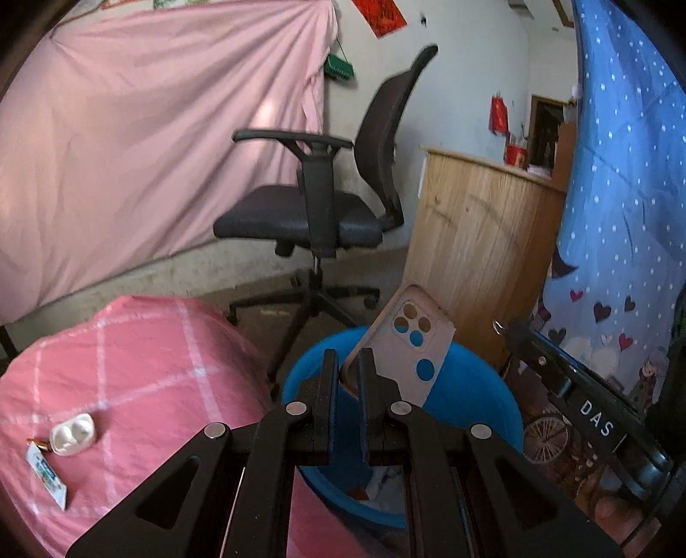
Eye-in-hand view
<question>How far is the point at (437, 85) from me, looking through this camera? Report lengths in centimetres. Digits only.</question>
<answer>127.2</answer>
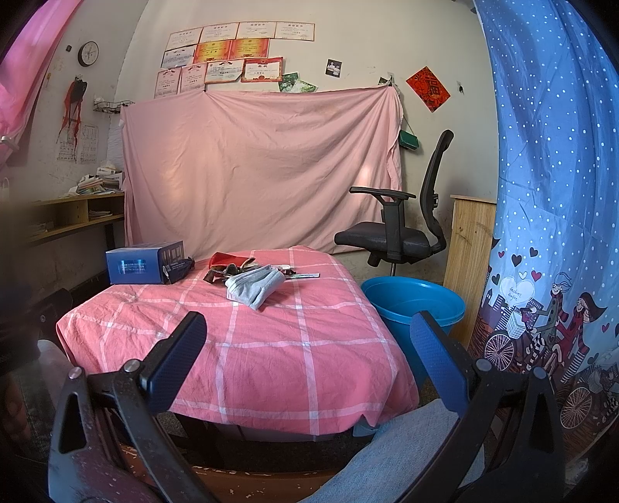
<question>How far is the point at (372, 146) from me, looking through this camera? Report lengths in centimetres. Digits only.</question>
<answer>137.9</answer>
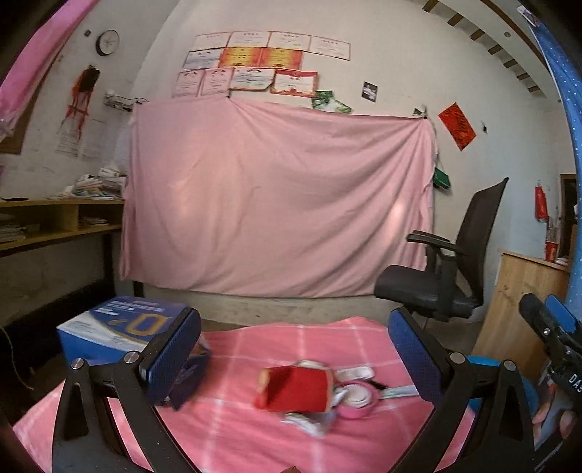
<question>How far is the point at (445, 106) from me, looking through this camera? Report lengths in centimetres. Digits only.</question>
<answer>114.3</answer>
